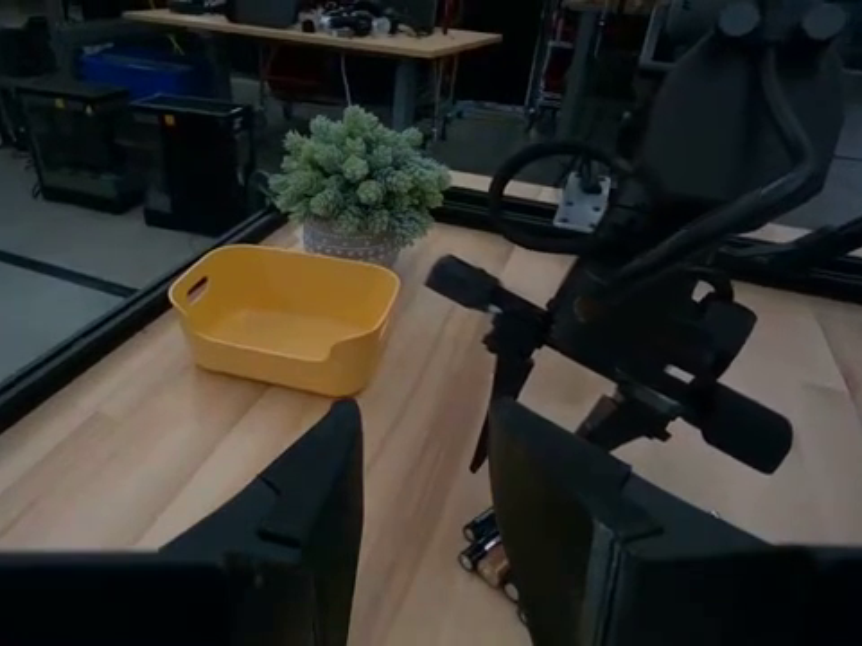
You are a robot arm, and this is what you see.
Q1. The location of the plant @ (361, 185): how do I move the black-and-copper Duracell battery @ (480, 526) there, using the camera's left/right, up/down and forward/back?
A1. 64 mm to the left, 222 mm up, 154 mm forward

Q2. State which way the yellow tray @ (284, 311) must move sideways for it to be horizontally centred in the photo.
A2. Right

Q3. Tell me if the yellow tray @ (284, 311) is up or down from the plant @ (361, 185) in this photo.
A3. Down

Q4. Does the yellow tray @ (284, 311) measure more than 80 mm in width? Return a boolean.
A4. True

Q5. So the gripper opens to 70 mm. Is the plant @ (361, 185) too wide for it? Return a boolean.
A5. True

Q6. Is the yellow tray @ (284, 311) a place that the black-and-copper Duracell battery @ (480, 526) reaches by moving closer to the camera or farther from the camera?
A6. Farther

